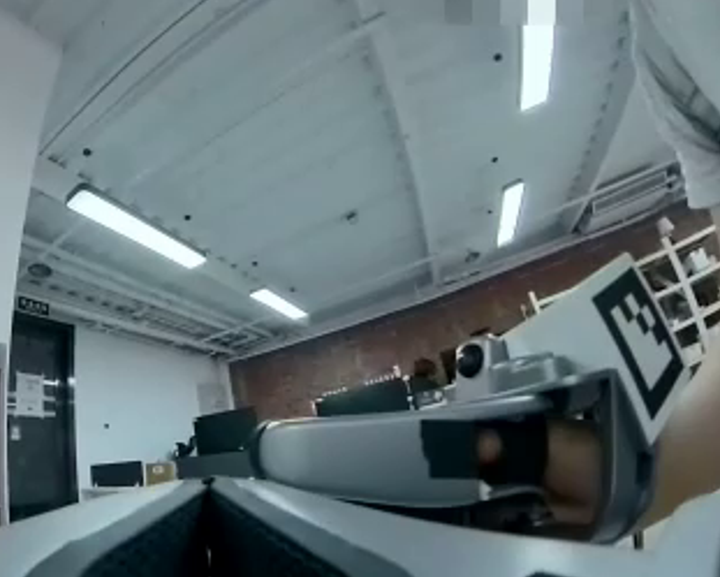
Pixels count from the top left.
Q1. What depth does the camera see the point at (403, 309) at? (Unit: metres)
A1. about 5.33 metres

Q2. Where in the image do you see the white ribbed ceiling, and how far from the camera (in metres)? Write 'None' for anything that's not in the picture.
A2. (234, 15), 1.46 metres

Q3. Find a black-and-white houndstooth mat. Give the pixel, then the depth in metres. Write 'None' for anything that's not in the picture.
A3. None

